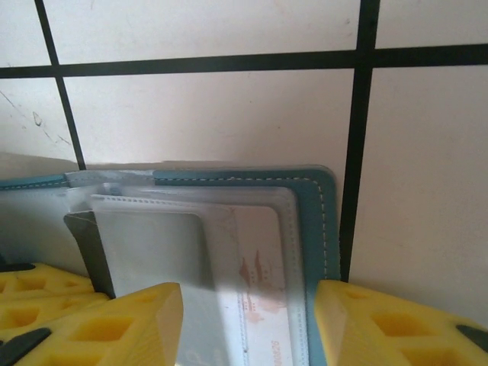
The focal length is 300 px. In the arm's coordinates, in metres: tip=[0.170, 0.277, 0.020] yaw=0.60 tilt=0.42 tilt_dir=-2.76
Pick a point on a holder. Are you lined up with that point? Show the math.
Holder: at (323, 222)
Spot straight below the gripper: (255, 289)
Gap right in the picture ≈ 0.019 m
Gap up in the picture ≈ 0.026 m
Picture right, in the arm's axes = (cos(yaw), sin(yaw)) = (cos(0.60), sin(0.60)) = (0.825, 0.565)
Picture up, in the arm's axes = (-sin(yaw), cos(yaw)) = (-0.565, 0.825)
Move = gap right × picture right + gap up × picture up = 0.019 × (0.825, 0.565) + 0.026 × (-0.565, 0.825) = (0.001, 0.032) m
Goal = tip + move = (0.170, 0.277) + (0.001, 0.032) = (0.171, 0.309) m
Length of the move = √(0.001² + 0.032²) = 0.032 m
Lined up (within 0.02 m)? 0.032 ≥ 0.02, so no
